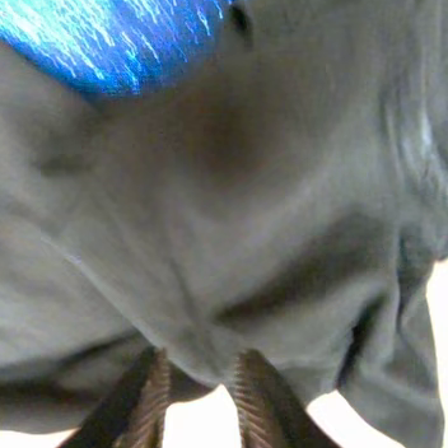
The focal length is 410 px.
What move do the gripper fingers need, in their own frame, to reach the glittery cloth at (115, 41)? Round it. -> 1 inch left, then 3 inches up, then 4 inches forward.
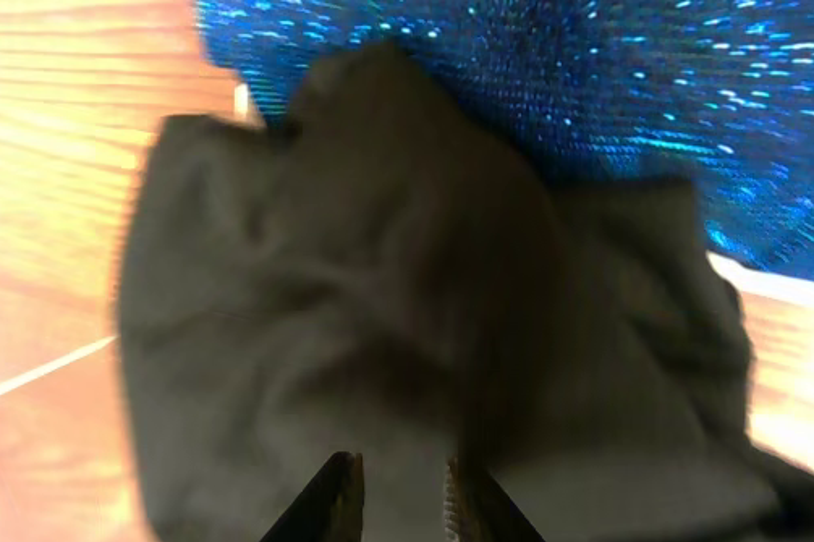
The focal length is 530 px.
What move do the gripper fingers need, in their own frame, to reach the glittery blue-green cloth at (753, 96)? Round it. -> 3 inches right, then 2 inches up, then 2 inches forward.
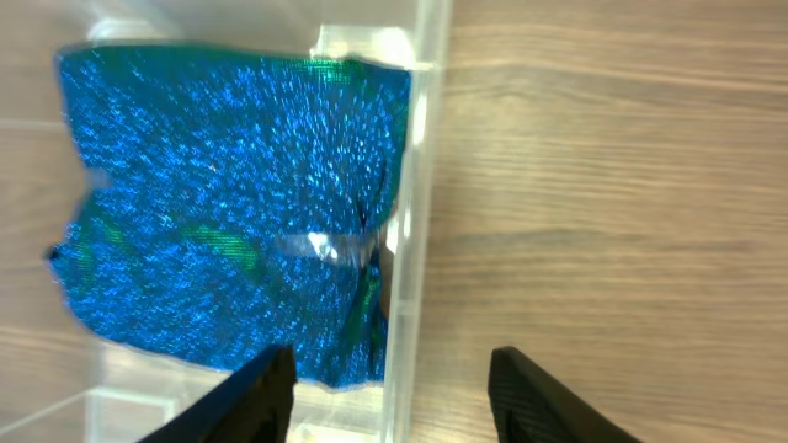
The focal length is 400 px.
What move do the gripper fingers need, in their own frame, to reach the glittery blue-green cloth at (239, 143)? Round it. -> 3 inches left, then 1 inch up, then 6 inches forward.
